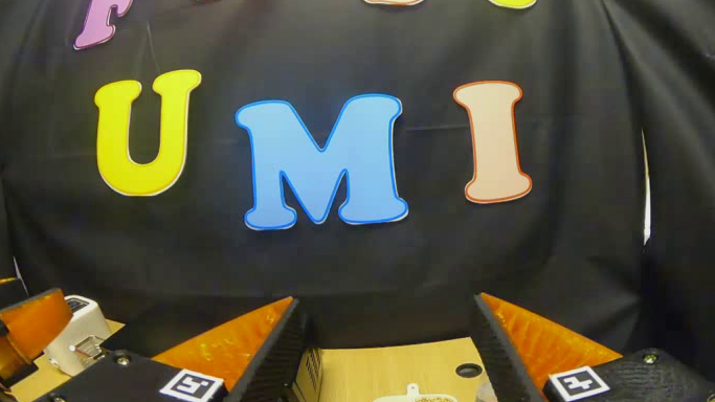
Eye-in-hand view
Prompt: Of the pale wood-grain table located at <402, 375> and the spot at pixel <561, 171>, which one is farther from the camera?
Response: That's the spot at pixel <561, 171>.

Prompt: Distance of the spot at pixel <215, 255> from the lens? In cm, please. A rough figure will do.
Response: 69 centimetres or so.

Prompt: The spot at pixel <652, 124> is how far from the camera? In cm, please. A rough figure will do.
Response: Looks like 58 centimetres.

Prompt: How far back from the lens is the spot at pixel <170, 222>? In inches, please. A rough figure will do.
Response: The depth is 27 inches.

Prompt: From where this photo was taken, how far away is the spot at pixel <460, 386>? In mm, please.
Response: About 528 millimetres from the camera.

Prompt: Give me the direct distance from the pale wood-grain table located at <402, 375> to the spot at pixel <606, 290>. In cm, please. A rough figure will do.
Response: My estimate is 57 centimetres.

